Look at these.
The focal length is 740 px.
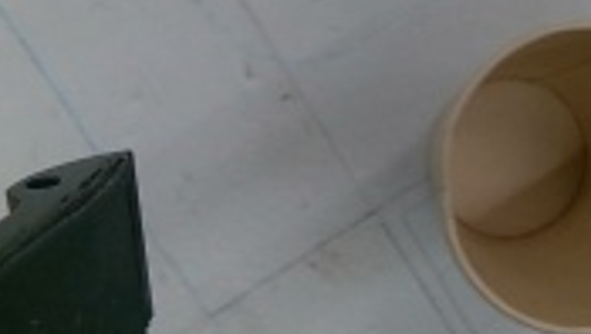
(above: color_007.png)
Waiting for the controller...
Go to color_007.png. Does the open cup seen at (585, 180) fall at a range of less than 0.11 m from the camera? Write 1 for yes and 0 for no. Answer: 0
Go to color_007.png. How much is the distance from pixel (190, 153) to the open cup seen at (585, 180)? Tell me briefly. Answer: Approximately 0.13 m.
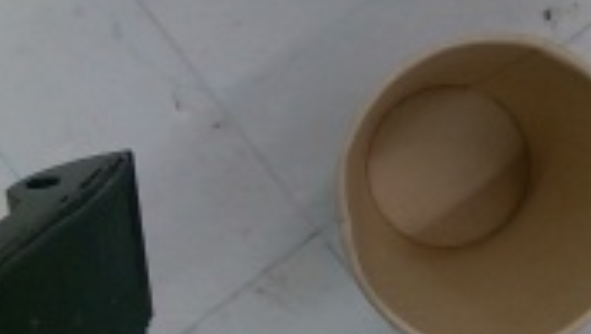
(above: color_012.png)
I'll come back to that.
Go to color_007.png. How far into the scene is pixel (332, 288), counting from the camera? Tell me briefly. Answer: Looks like 0.24 m.
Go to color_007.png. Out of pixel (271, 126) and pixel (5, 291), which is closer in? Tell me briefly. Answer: It's pixel (5, 291).
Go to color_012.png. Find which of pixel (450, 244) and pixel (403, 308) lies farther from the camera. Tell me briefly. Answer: That's pixel (450, 244).
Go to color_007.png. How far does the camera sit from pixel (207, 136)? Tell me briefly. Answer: The camera is 0.24 m from pixel (207, 136).
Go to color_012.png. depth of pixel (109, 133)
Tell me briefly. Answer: It's about 0.24 m away.
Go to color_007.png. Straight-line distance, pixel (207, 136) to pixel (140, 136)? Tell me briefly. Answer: I get 0.02 m.
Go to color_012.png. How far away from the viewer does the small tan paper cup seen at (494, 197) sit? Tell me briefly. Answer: It's about 0.24 m away.
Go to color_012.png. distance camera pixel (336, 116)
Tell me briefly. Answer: 0.24 m, roughly.
